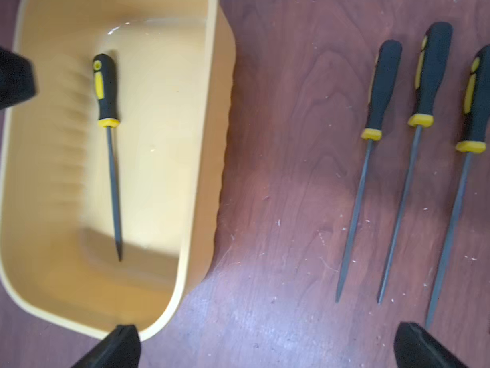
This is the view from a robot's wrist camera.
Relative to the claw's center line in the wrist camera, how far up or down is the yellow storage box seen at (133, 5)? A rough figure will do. Up by 114 millimeters.
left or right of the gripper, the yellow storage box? Left.
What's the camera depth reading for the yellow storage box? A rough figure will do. 228 millimeters.
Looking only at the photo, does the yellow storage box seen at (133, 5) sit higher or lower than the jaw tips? Higher.
